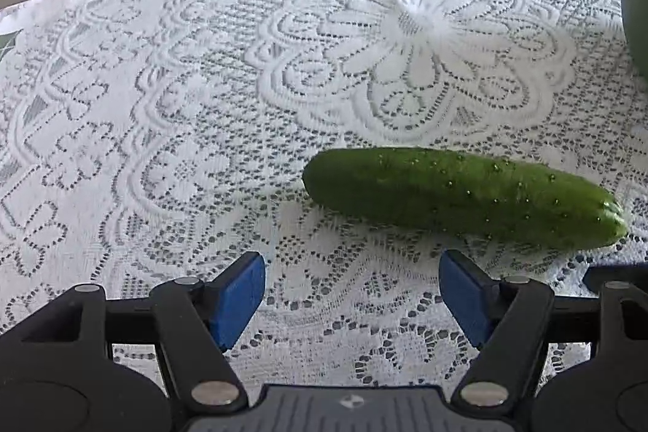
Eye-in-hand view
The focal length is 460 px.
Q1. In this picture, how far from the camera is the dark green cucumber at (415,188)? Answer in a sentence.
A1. The distance from the camera to the dark green cucumber at (415,188) is 0.202 meters.

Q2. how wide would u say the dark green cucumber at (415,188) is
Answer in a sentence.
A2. A grasp on the dark green cucumber at (415,188) requires a jaw opening of about 0.037 meters.

